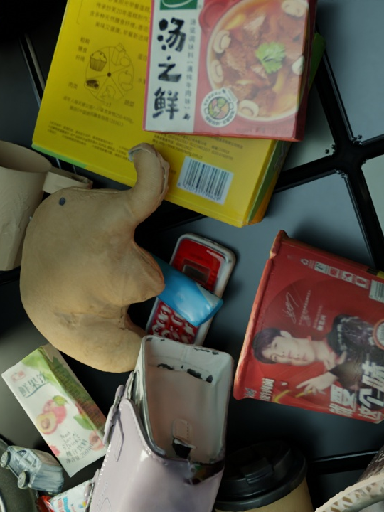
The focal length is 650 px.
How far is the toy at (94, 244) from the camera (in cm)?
55.8
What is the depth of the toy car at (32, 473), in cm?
66.1
